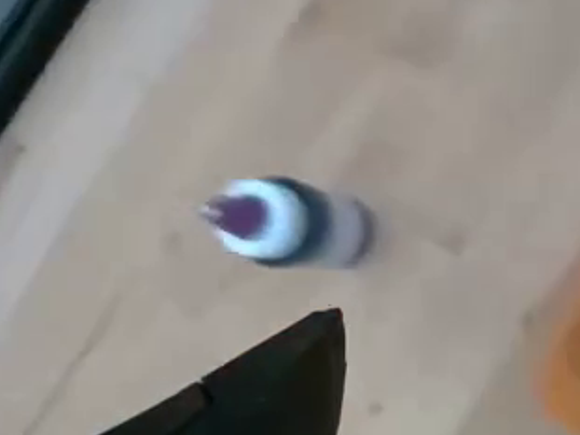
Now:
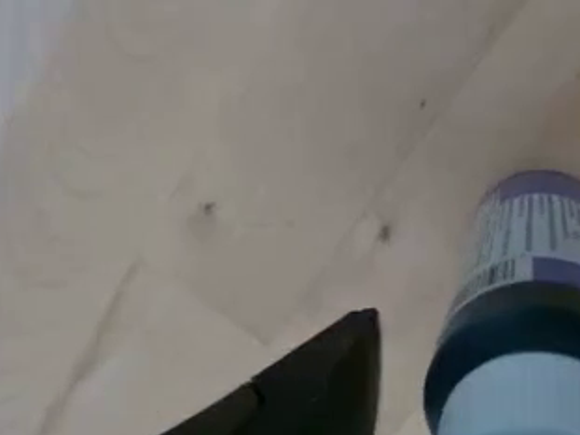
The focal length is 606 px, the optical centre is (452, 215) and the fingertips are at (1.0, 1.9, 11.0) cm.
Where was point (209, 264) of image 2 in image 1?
[169, 271]
